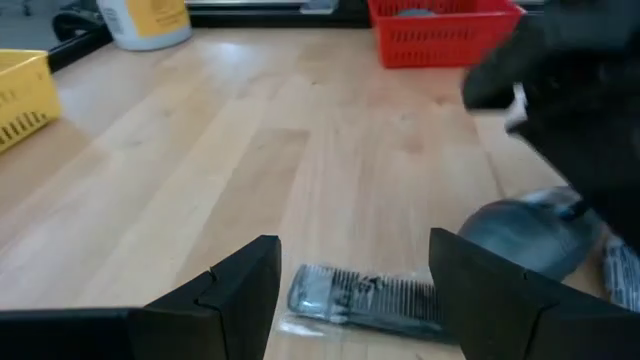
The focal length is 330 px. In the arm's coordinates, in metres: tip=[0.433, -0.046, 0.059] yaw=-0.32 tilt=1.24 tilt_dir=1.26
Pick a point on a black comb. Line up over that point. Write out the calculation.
Black comb: pixel (383, 303)
Going straight down, the gripper lands at: (346, 334)
Offset right in the picture ≈ 0.019 m
Offset up in the picture ≈ 0.015 m
Picture right, in the arm's axes = (cos(yaw), sin(yaw)) = (cos(-0.32), sin(-0.32)) = (0.949, -0.315)
Picture up, in the arm's axes = (-sin(yaw), cos(yaw)) = (0.315, 0.949)
Move = offset right × picture right + offset up × picture up = 0.019 × (0.949, -0.315) + 0.015 × (0.315, 0.949) = (0.023, 0.008) m
New position = tip + move = (0.433, -0.046) + (0.023, 0.008) = (0.456, -0.038) m
Distance to move = √(0.023² + 0.008²) = 0.024 m
Already lined up (within 0.02 m)? 0.024 ≥ 0.02, so no
